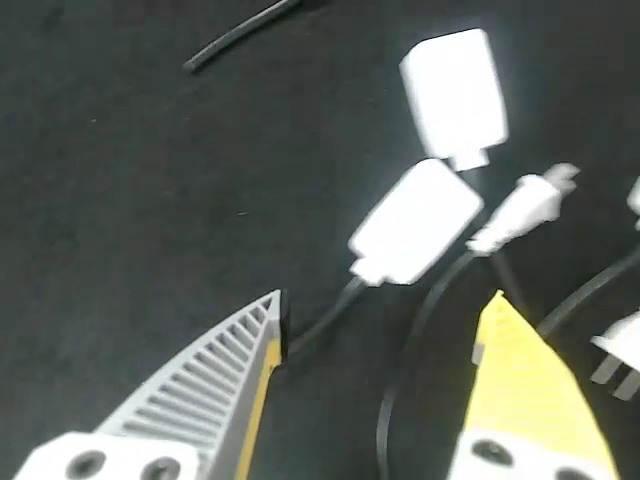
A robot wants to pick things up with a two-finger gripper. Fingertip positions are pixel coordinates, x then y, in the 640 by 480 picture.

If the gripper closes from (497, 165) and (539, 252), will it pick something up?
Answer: Yes

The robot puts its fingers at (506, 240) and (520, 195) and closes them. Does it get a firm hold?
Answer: No

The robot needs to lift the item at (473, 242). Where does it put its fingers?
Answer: [[496, 278], [529, 158]]

